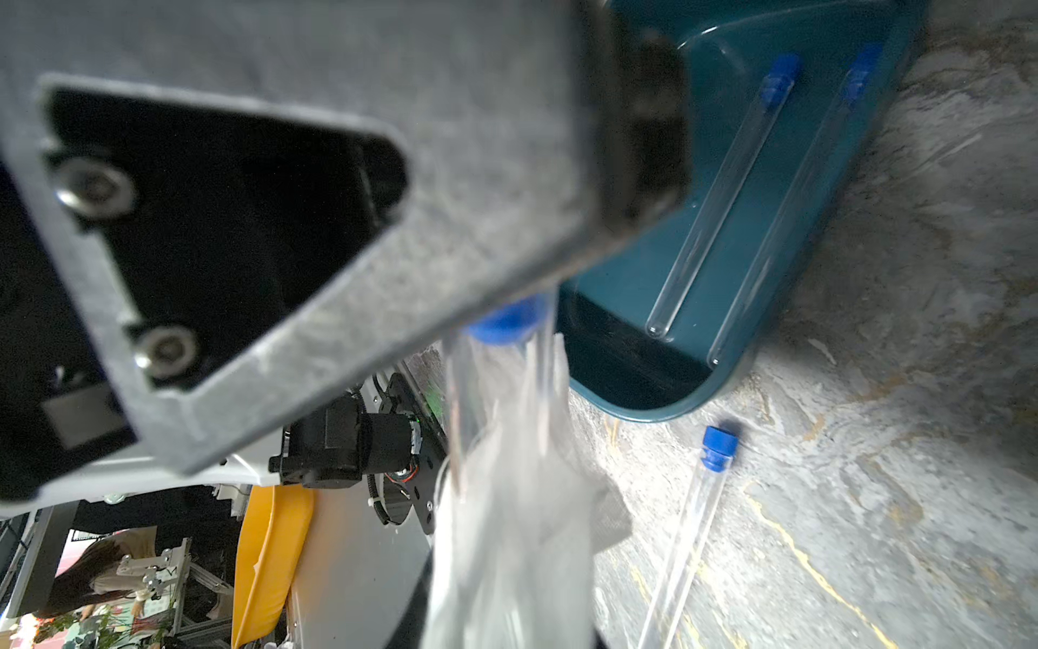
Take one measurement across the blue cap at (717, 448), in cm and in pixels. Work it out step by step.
Real size: about 2.1 cm
Edges: (709, 469), (724, 431)
Size in pixels = sqrt((724 - 709)^2 + (469 - 431)^2) = 41 px
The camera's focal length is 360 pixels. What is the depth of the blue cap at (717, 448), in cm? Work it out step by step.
Depth = focal length * real size / size in pixels = 360 * 2.1 / 41 = 18.4 cm
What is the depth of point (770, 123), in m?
0.20
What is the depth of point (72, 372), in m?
0.07
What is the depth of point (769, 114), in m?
0.21
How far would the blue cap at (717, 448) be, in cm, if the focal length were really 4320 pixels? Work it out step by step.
Depth = focal length * real size / size in pixels = 4320 * 2.1 / 41 = 221.3 cm
